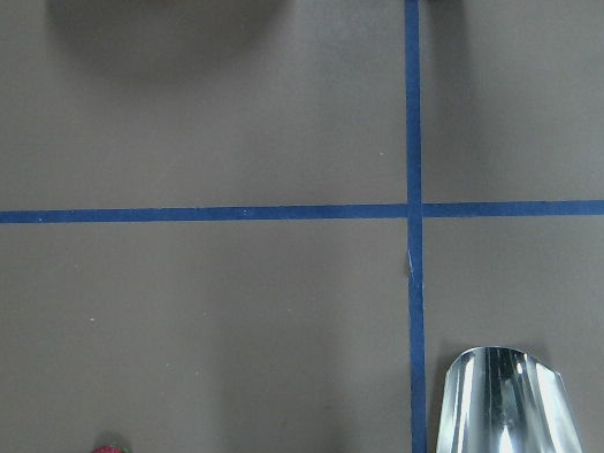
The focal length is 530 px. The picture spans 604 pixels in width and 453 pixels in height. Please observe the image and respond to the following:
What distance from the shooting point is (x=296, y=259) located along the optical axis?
0.39 m

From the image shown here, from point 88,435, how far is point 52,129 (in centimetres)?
23.9

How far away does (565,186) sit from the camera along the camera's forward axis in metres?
0.37

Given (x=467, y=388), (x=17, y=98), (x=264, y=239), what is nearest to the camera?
(x=467, y=388)

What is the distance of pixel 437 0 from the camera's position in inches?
15.50

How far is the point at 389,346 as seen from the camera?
0.38 metres

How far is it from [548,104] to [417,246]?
0.446ft

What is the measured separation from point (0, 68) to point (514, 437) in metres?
0.47

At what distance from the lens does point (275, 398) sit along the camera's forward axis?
0.38 metres

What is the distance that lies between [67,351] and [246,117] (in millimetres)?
225

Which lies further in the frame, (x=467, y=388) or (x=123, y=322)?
(x=123, y=322)

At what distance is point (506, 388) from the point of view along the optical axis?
0.35 meters

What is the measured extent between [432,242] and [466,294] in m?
0.04

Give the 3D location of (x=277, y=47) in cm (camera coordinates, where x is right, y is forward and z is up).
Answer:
(-1.8, 40.5, 13.6)

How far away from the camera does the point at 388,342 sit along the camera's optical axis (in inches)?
14.82

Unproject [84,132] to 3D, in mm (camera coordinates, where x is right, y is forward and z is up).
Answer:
(-172, 417, 74)

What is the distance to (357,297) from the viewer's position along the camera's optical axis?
38.2 cm

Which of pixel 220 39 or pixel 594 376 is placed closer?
pixel 594 376

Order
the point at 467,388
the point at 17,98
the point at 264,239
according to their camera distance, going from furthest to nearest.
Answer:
the point at 17,98, the point at 264,239, the point at 467,388

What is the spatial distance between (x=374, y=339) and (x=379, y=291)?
3.4 cm

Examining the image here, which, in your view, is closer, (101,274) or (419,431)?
(419,431)

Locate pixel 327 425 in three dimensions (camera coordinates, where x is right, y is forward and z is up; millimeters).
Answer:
(18, 376, -141)

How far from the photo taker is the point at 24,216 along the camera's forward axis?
0.42 m
